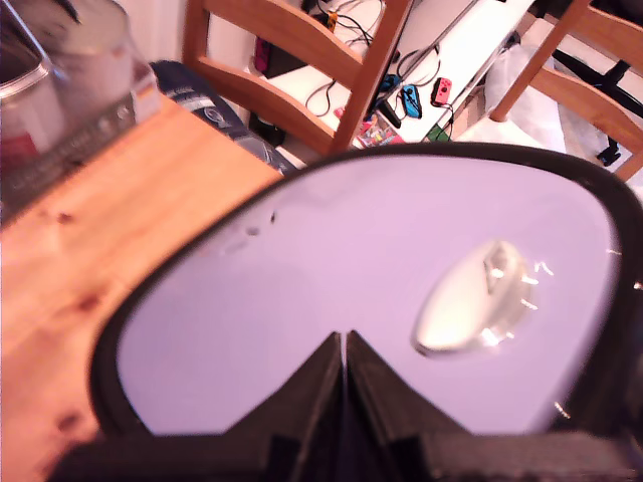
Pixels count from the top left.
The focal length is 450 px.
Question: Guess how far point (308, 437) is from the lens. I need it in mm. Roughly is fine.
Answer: 79 mm.

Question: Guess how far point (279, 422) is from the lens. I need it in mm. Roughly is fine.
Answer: 83 mm.

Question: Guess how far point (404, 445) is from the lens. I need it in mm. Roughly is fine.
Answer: 65 mm.

